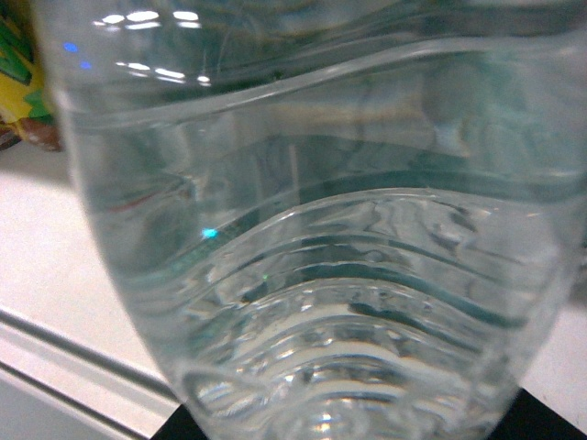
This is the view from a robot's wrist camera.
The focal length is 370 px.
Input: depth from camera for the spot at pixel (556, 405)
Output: 17.7cm
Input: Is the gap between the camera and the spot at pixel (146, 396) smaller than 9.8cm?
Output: No
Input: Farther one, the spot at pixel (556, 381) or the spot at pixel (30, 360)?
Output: The spot at pixel (30, 360)
